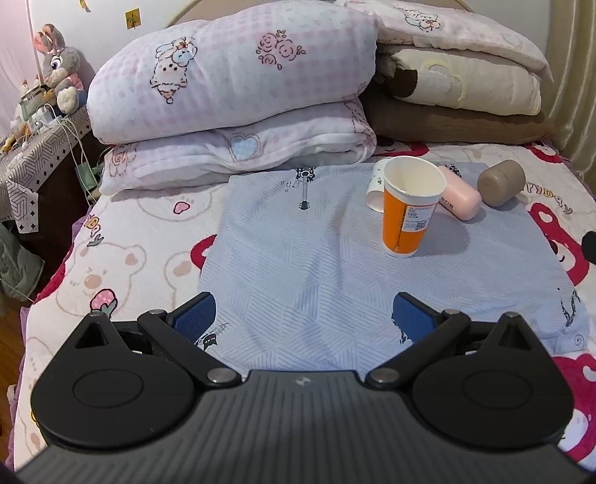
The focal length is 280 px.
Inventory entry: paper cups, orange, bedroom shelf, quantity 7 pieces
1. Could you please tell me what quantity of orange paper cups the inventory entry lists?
The entry lists 7 pieces.
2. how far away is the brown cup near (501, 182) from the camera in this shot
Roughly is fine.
About 41 cm.
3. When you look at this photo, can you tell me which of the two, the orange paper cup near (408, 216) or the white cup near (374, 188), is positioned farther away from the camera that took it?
The white cup is farther.
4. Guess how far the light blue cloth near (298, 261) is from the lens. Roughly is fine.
It's about 42 cm away.
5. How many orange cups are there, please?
There is one orange cup.
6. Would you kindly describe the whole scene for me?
A black gripper faces a bed with a light blue cloth spread over a sheet printed with cartoon bears. An orange paper cup stands on the cloth, with white, pink and brown items lying around it. Folded quilts and pillows are stacked behind, and a plush rabbit sits on a side table at the left.
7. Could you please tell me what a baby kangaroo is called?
A joey.
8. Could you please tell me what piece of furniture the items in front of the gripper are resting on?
A bed, on a light blue cloth.
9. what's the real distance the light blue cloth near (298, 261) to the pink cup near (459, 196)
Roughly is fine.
approx 30 cm
